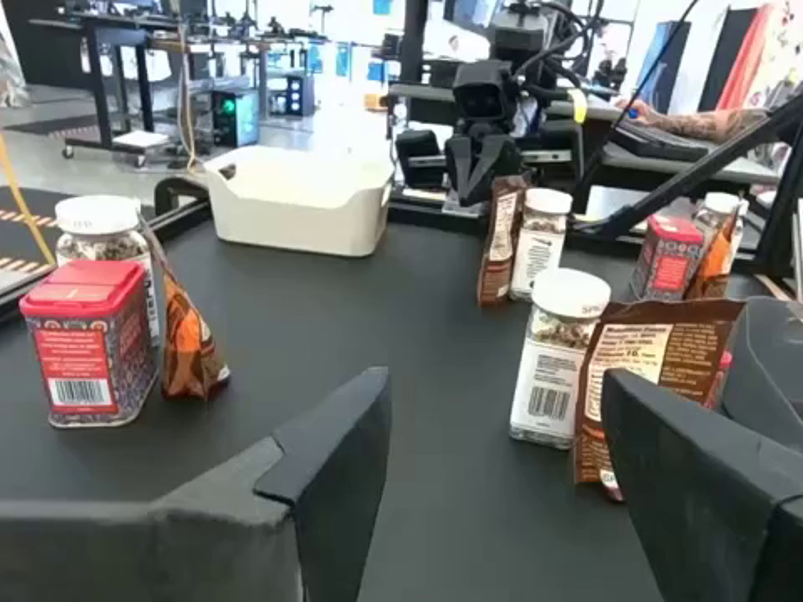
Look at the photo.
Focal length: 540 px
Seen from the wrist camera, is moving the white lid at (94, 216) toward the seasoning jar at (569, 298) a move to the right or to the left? right
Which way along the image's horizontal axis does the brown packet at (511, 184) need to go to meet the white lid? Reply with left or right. left
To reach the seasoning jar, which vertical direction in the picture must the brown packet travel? down
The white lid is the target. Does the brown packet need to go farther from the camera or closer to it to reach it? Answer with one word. closer
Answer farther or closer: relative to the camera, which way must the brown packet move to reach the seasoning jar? closer
